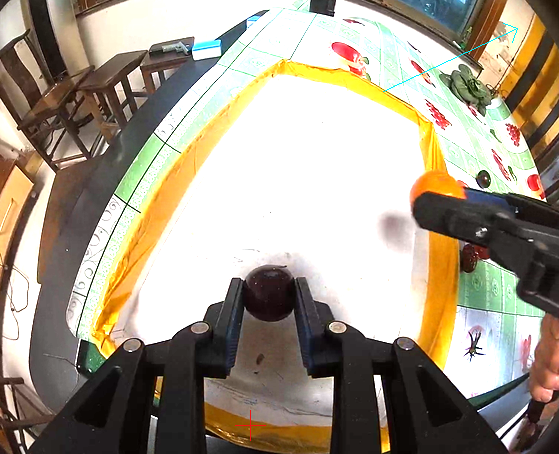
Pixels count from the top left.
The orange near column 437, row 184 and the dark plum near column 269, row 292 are 102 millimetres apart.
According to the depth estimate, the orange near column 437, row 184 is 95 millimetres from the camera.
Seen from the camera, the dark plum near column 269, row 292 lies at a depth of 109 millimetres.
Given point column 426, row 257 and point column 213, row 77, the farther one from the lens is point column 213, row 77.
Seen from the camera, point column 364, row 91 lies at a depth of 203 millimetres.
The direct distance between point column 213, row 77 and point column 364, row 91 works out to 163 millimetres.
